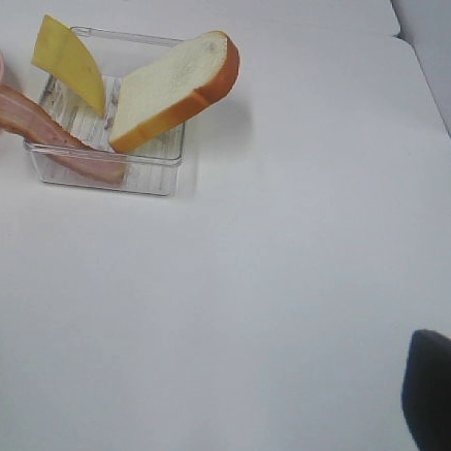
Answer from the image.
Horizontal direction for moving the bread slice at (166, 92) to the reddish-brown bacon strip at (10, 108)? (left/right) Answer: left
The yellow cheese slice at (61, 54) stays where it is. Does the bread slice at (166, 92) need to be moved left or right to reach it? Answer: left
